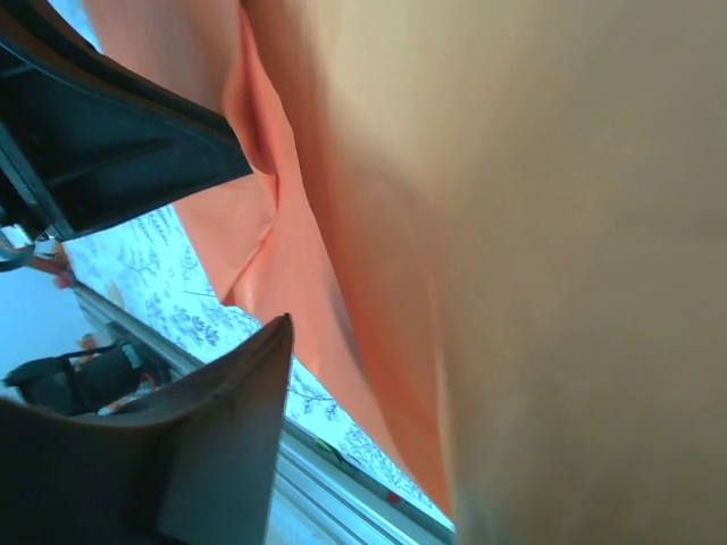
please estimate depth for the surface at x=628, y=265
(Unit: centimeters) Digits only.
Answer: 11.8
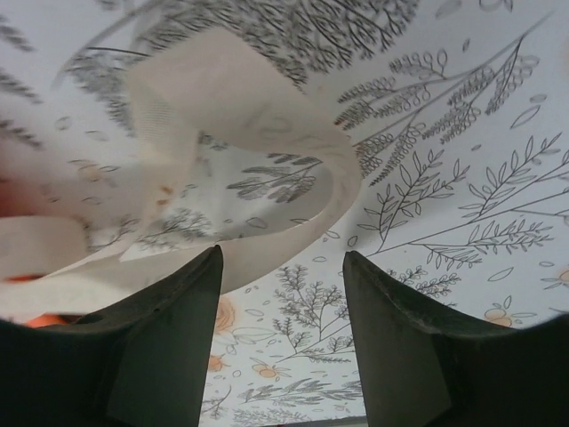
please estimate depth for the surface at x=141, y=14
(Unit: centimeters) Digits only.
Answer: 10.2
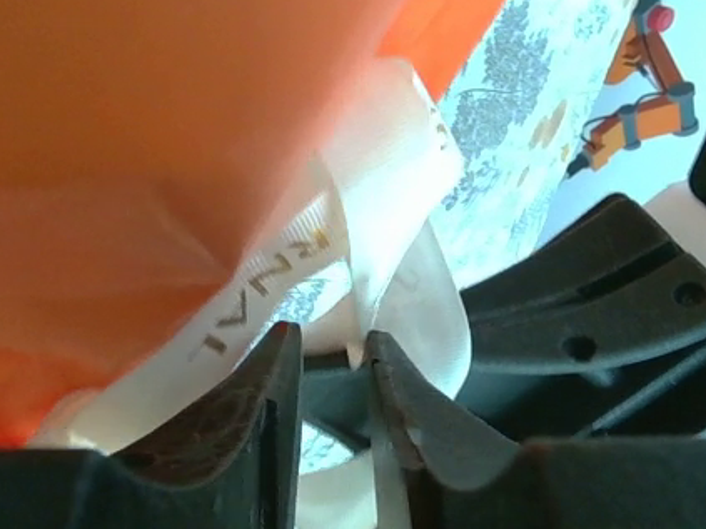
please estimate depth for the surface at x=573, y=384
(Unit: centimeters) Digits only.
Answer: 18.4
